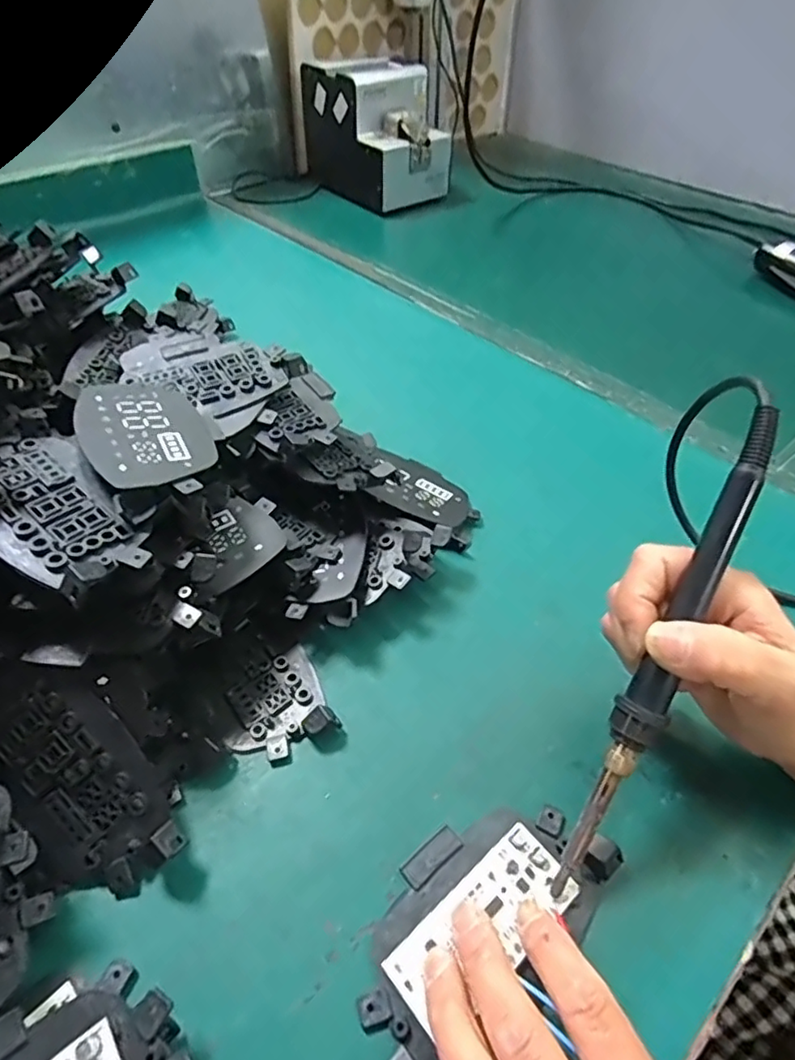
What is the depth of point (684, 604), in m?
0.23
